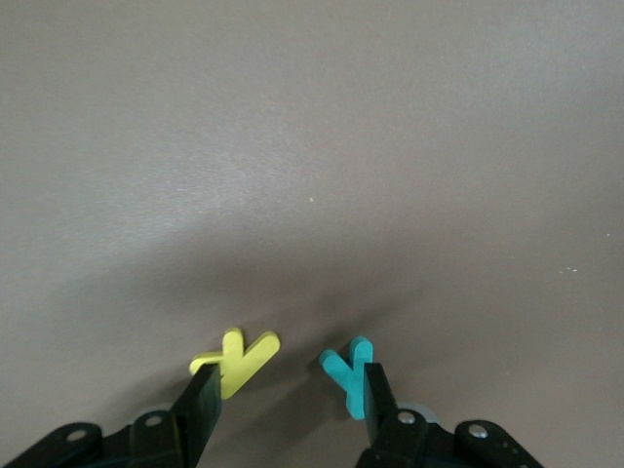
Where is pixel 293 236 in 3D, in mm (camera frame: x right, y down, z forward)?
(-9, -1, 167)

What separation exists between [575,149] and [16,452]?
0.942 ft

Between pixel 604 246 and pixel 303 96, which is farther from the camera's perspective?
pixel 604 246

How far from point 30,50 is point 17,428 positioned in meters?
0.148

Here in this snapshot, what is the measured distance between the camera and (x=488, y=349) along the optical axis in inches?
7.29

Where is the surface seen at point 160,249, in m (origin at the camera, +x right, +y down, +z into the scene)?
(-0.064, 0.004, 0.157)

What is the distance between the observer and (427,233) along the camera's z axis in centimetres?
17.8

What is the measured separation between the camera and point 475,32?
0.181 metres

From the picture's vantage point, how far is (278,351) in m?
0.166

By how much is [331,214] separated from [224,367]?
8.0cm

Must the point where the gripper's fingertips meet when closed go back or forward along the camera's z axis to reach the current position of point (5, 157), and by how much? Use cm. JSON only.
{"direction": "back", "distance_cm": 1.9}

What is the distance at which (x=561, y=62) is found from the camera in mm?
190

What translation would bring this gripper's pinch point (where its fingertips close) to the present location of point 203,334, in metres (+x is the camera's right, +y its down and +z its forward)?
(-0.037, -0.021, -0.004)

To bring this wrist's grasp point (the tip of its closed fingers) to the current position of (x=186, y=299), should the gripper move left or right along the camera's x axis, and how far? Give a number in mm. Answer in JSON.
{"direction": "left", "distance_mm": 44}

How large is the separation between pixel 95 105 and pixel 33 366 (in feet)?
0.350

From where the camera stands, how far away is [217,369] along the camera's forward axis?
0.155 m

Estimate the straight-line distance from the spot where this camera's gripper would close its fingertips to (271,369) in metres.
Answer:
0.010

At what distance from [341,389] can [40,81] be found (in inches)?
7.05

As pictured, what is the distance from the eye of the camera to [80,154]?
0.150 m

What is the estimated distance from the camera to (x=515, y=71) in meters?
0.186

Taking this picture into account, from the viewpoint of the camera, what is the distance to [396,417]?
11.3 cm

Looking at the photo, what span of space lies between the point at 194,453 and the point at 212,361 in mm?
39

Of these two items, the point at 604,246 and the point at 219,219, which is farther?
the point at 604,246

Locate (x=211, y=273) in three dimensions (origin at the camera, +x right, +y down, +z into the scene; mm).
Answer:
(-44, 15, 161)
